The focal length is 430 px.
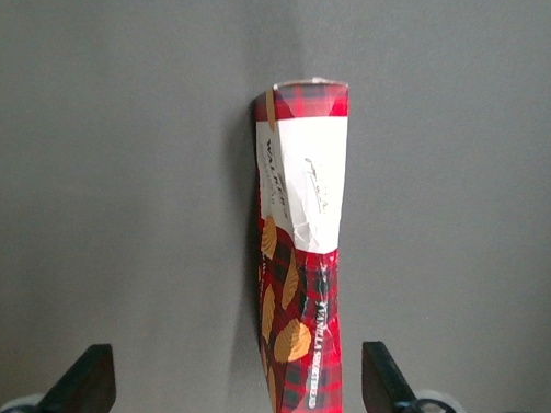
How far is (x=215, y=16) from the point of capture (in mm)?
310

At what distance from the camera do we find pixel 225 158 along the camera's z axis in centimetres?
32.7

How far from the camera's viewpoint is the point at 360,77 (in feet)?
1.08

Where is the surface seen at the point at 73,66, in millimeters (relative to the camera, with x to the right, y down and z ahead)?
(-146, -101, 304)

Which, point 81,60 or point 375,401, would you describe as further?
point 81,60

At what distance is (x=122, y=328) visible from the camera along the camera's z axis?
0.34m

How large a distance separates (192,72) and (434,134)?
7.70 inches

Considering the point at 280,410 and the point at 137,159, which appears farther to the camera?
the point at 137,159

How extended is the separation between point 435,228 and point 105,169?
268mm

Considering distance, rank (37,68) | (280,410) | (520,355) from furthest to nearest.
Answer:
1. (520,355)
2. (37,68)
3. (280,410)

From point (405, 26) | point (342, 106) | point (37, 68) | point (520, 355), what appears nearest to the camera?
point (342, 106)

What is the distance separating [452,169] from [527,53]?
10.7 centimetres

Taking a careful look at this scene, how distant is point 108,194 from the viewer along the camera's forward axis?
0.32 m

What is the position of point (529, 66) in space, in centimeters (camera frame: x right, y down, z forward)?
(20.3, -11.2, 34.4)

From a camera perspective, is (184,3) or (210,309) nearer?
(184,3)

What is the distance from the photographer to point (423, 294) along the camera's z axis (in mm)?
365

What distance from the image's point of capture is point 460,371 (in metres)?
0.38

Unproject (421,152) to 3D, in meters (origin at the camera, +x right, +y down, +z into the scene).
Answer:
(0.117, -0.043, 0.345)

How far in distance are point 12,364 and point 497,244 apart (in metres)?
0.41

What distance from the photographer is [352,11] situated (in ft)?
1.05

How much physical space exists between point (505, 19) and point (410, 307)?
24.3 centimetres

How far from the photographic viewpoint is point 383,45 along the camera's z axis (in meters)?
0.33

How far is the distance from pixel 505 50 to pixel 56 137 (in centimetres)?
35.3
